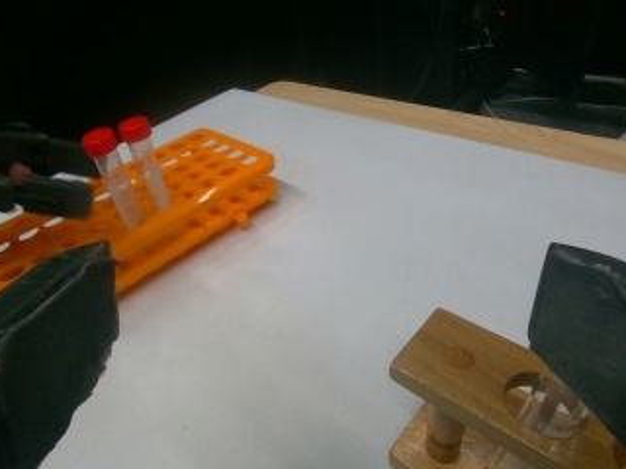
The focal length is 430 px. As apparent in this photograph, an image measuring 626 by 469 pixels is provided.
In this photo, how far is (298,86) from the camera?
692mm

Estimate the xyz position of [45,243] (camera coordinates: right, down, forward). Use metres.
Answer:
(-0.207, 0.007, 0.313)

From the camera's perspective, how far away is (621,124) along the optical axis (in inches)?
64.15

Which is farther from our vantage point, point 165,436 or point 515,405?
point 165,436

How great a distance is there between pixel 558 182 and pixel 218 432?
0.33 meters

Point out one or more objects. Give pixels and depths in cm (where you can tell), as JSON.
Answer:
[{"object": "clear tube", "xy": [550, 405]}, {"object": "wooden rack", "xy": [470, 376], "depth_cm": 14.9}]

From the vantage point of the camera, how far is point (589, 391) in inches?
3.04

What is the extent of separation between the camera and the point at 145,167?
30.2cm

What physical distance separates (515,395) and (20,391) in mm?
143

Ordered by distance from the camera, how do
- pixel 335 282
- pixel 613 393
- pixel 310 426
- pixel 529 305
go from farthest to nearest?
pixel 335 282 > pixel 529 305 > pixel 310 426 > pixel 613 393

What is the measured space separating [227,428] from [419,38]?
150.7cm

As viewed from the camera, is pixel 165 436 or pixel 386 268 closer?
pixel 165 436

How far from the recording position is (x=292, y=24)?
1.58 m

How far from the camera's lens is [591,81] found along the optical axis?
1928mm

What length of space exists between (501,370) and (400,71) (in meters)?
1.56

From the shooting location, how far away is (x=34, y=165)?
29.2 cm

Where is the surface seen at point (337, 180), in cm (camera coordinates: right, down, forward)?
(2.3, -5.2, 41.7)

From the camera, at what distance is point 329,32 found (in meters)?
1.55
